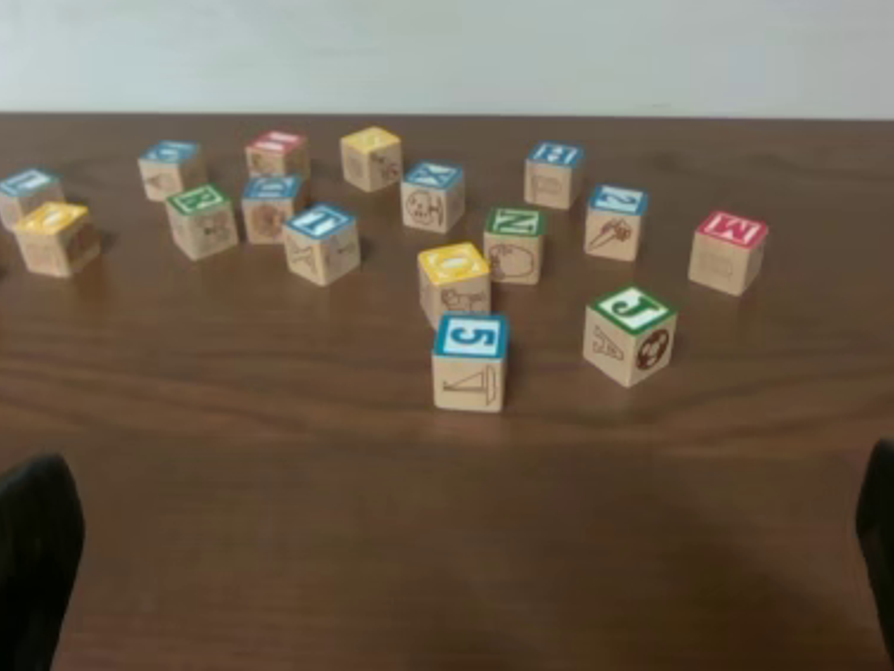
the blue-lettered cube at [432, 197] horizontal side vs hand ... left
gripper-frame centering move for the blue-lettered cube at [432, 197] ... 16 millimeters to the left, 95 millimeters down
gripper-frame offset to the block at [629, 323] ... 76 millimeters to the right, 104 millimeters down, 224 millimeters forward
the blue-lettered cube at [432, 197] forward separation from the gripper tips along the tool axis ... 353 millimeters
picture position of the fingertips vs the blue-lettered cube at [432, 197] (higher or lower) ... lower
